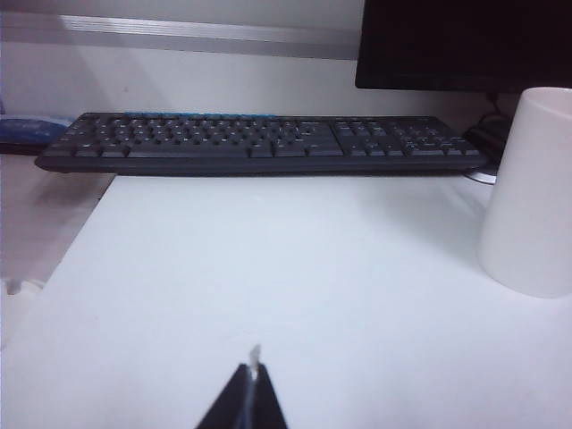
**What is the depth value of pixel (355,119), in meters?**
Pixel (355,119) sits about 0.505 m away.

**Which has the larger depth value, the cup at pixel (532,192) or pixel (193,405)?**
the cup at pixel (532,192)

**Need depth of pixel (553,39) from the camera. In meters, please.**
The depth is 0.394 m.

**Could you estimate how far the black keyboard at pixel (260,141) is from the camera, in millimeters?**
Depth: 424 mm.

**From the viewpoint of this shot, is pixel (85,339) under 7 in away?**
No

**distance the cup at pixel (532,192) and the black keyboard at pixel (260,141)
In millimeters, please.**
That's roughly 259 mm.

